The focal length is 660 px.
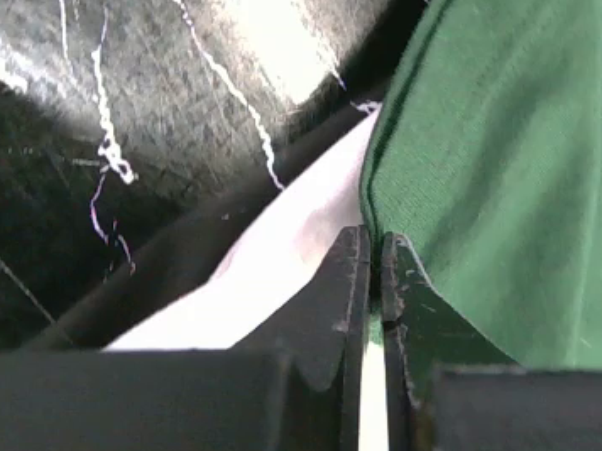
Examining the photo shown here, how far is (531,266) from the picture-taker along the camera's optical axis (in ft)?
0.666

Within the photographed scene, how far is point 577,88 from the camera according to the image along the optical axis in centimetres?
18.8

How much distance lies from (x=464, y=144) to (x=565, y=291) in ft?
0.247

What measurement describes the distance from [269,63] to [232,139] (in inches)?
0.76

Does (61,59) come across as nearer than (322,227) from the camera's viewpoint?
Yes

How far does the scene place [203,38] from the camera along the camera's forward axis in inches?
5.53

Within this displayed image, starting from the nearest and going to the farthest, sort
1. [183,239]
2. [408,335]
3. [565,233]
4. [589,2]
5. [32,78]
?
[408,335] < [32,78] < [183,239] < [589,2] < [565,233]

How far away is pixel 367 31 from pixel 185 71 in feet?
0.162

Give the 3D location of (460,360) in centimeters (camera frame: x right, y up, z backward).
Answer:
(2.0, -1.7, -8.1)

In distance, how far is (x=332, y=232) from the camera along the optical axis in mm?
158

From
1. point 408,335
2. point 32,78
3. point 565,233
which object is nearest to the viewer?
point 408,335

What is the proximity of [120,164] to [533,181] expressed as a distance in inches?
4.61

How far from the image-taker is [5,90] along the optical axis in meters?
0.124

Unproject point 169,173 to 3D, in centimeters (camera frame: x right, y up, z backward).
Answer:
(-2.8, 1.1, -14.5)

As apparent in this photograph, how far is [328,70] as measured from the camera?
0.159 m

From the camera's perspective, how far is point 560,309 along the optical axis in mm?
213

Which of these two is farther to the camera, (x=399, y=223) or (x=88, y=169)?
(x=399, y=223)

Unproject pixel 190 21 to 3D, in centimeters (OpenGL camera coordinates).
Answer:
(-2.3, 4.3, -13.8)

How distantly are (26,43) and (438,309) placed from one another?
0.286 feet

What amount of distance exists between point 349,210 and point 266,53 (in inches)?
1.64

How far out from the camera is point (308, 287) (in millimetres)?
109

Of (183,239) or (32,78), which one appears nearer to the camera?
(32,78)

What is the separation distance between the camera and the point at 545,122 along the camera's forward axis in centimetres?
18.3
